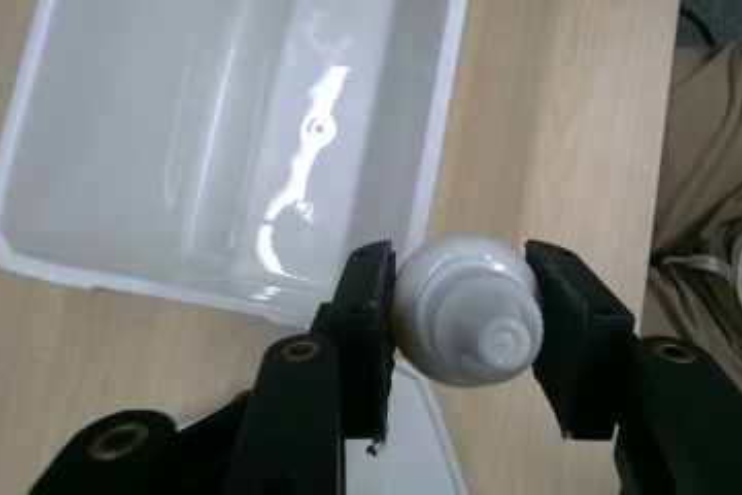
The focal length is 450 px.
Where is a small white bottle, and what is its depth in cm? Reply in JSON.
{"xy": [468, 310], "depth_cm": 8.0}
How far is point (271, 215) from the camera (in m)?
0.305
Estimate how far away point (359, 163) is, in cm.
30.6
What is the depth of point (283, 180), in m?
0.307
